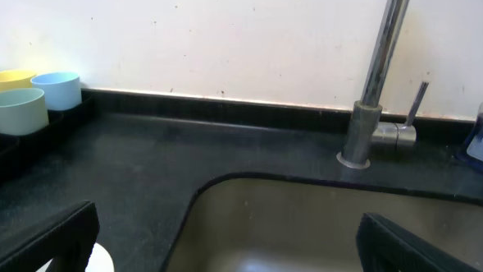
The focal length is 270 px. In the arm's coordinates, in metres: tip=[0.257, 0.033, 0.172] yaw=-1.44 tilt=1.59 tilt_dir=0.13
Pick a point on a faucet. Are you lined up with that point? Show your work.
Faucet: at (380, 75)
Going straight down, the gripper lands: below the image
Error right in the image ≈ 0.190 m
Error up in the image ≈ 0.268 m
Image right, in the arm's axes = (cos(yaw), sin(yaw)) = (cos(-1.44), sin(-1.44)) = (0.130, -0.991)
Image up, in the arm's axes = (-sin(yaw), cos(yaw)) = (0.991, 0.130)
Move = error right × image right + error up × image up = 0.190 × (0.130, -0.991) + 0.268 × (0.991, 0.130) = (0.290, -0.153) m
New position = tip + move = (0.257, 0.033) + (0.290, -0.153) = (0.547, -0.120) m
Length of the move = √(0.290² + (-0.153)²) = 0.328 m
Lined up (within 0.02 m)? 0.328 ≥ 0.02, so no
